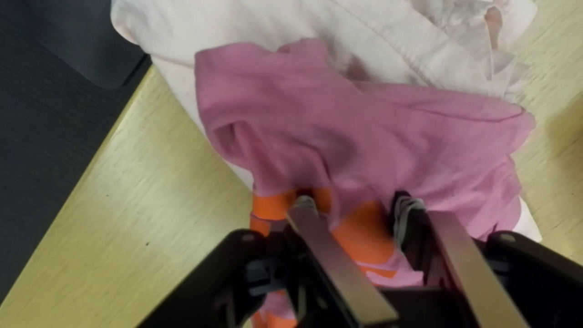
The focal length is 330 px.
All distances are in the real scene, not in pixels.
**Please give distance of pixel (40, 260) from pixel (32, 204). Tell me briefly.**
It comes to 1.101 metres.

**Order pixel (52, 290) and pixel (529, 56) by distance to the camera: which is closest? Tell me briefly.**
Pixel (529, 56) is closer to the camera.

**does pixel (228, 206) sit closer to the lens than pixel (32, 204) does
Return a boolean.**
True

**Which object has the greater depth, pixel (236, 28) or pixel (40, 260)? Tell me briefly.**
I'd go with pixel (40, 260).

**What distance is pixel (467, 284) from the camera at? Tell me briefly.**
It's roughly 0.088 metres from the lens.

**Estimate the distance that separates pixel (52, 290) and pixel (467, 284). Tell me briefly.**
Just about 0.276 metres.

